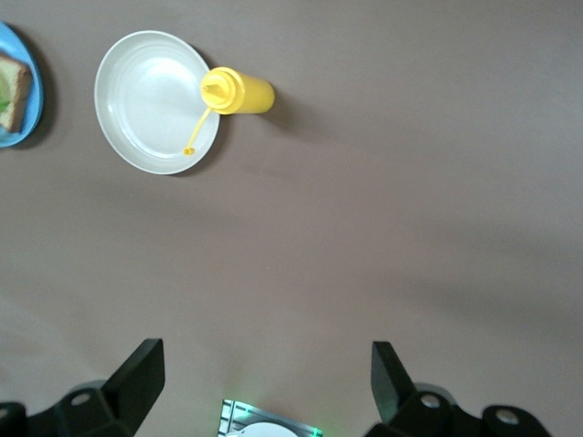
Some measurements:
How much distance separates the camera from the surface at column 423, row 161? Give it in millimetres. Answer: 480 millimetres
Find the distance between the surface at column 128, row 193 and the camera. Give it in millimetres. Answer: 593 millimetres
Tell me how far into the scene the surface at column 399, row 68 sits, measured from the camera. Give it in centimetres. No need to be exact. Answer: 45 centimetres
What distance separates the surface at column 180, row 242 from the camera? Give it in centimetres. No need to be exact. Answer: 60 centimetres
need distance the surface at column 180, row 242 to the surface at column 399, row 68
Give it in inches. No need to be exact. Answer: 17 inches
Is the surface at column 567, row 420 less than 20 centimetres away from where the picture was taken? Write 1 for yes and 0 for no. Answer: 0
